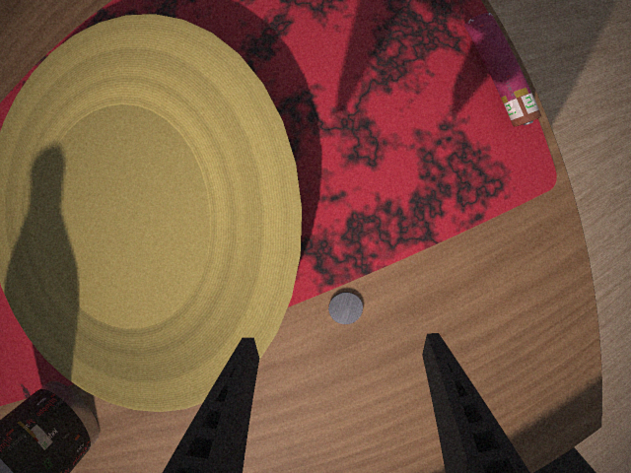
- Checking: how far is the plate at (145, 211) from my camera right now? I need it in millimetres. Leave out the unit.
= 172
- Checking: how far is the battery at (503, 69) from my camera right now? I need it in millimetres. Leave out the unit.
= 140
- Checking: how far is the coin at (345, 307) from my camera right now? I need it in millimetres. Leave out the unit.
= 178
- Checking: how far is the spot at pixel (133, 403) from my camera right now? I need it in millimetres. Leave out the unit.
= 174
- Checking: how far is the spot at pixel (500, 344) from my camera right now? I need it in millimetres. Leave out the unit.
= 180
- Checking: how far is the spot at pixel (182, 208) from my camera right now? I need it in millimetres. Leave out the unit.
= 171
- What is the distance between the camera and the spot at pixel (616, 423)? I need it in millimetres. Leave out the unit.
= 1157
